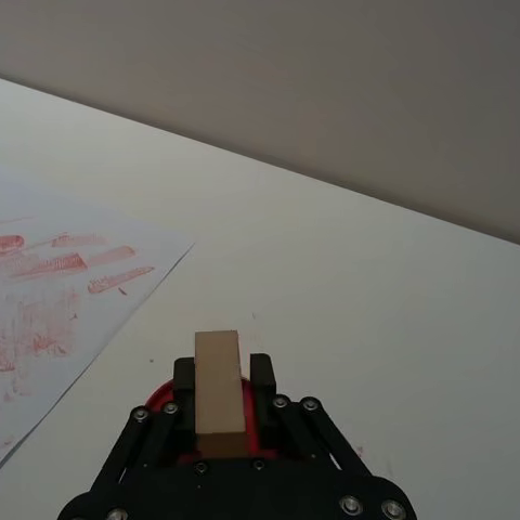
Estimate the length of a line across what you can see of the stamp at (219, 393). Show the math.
Physical size ~ 1.6 cm
Edge pixels: (195, 395), (242, 392)
Size in pixels = sqrt((242 - 195)**2 + (395 - 392)**2) = 47 px
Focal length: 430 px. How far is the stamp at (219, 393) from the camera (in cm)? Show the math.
Depth = focal length * physical size / size in pixels = 430 * 1.6 / 47 = 14.6 cm
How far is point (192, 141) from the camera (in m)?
0.397
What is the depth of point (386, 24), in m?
0.293
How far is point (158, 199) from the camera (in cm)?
32.1
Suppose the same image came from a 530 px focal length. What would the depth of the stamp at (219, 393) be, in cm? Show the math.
Depth = focal length * physical size / size in pixels = 530 * 1.6 / 47 = 18.0 cm
